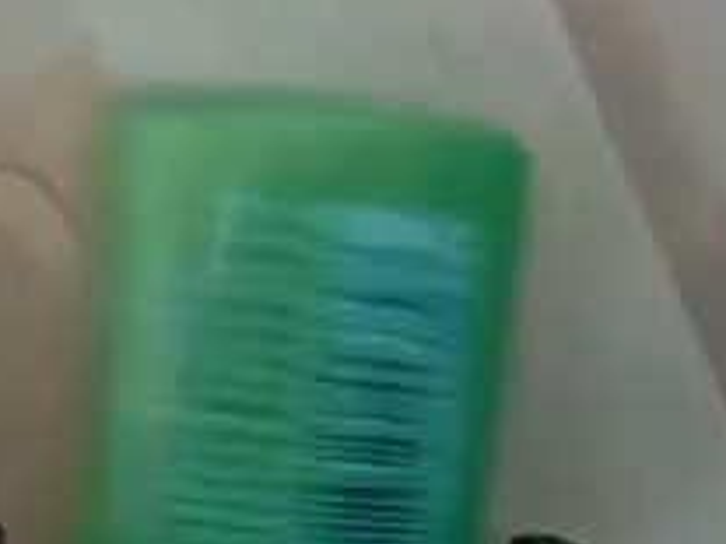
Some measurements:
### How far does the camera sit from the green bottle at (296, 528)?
Around 103 mm.

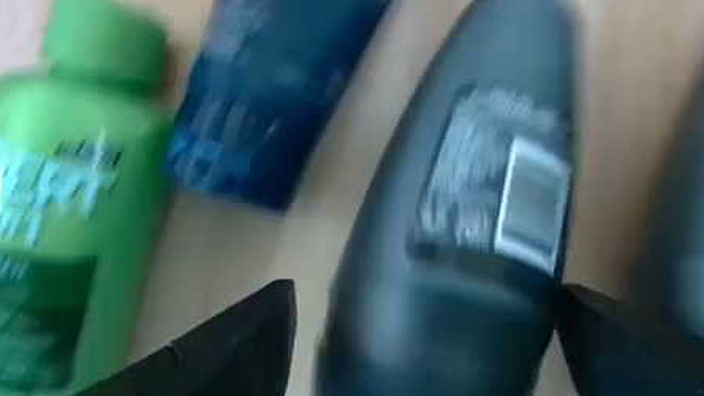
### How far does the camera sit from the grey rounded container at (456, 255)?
Around 94 mm.

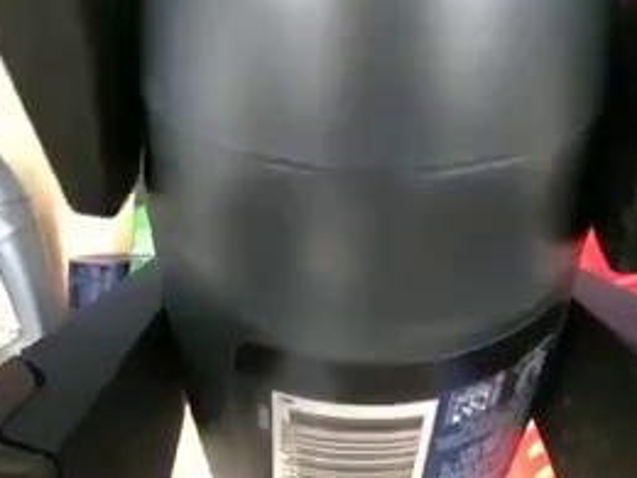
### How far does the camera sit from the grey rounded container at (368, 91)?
Around 61 mm.

